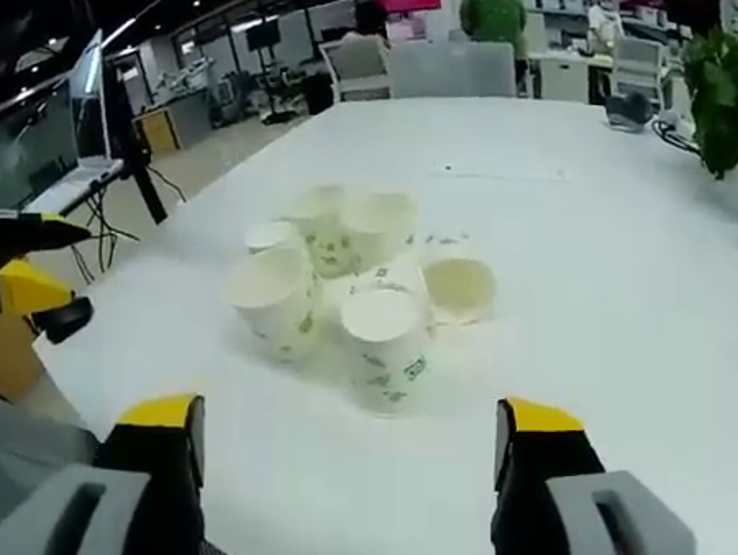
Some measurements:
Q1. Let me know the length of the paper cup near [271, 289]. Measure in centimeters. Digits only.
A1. 9

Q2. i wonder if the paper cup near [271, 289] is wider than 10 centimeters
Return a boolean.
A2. False

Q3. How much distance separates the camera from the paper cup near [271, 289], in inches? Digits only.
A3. 11

